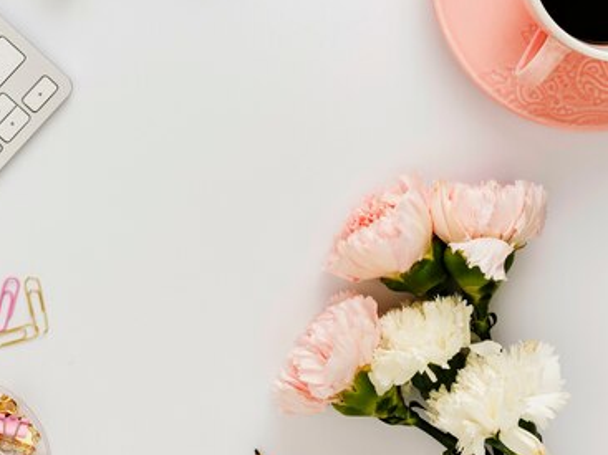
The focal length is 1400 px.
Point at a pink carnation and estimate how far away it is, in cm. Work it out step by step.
Position in the image: (328, 354)
Edges: (287, 412), (371, 298)
Span in the image = √((371 - 287)² + (412 - 298)²) = 142 px
Actual span ≈ 6.4 cm
Distance = focal length · actual span / span in the image = 1400 · 6.4 / 142 = 63.1 cm
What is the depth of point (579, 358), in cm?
68.7
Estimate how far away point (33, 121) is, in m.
0.669
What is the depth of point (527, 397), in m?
0.610
